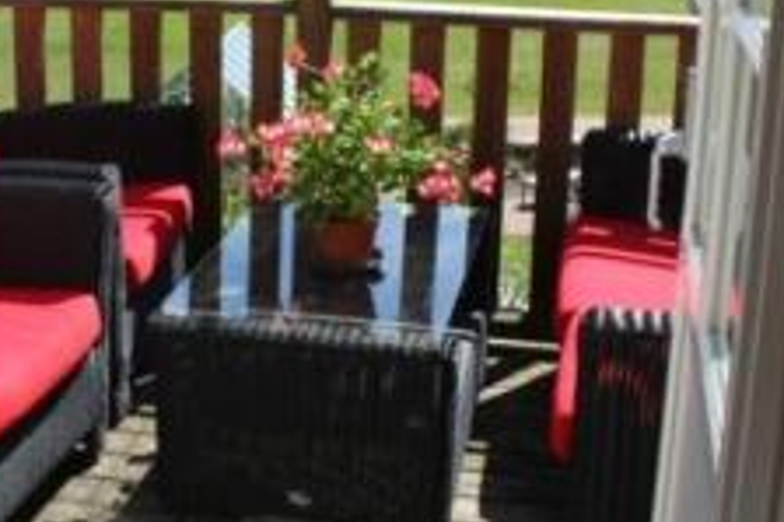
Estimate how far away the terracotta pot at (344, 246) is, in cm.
308.4
